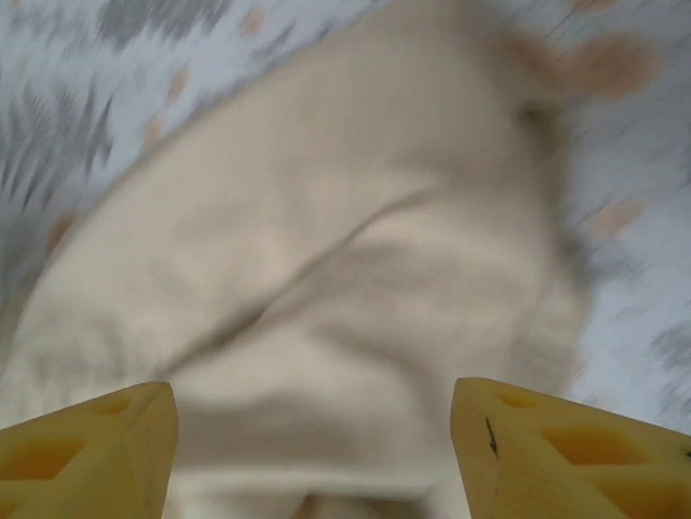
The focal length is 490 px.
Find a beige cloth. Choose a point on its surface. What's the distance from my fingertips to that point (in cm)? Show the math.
Where the fingertips would meet: pixel (314, 403), depth ≈ 9.3 cm
Beige cloth: pixel (336, 248), depth ≈ 23.1 cm
Ahead = object depth - fingertip depth = 23.1 - 9.3 = 13.8 cm
Right of the fingertips ≈ 1.2 cm
Down from the fingertips ≈ -2.0 cm
Straight-line distance = sqrt(ahead^2 + right^2 + down^2) = sqrt(13.8^2 + 1.2^2 + (-2.0)^2) = 14.0 cm
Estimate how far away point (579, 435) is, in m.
0.071
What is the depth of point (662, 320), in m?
0.191
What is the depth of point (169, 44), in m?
0.324
